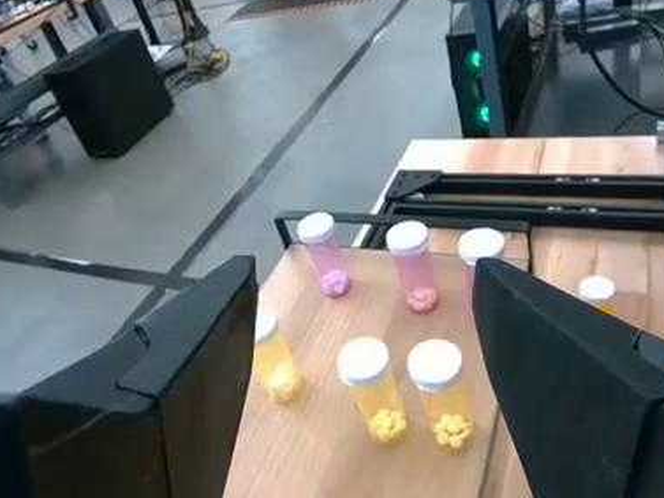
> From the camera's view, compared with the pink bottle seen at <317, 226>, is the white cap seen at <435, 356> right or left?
right
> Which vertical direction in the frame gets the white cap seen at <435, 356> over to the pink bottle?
up
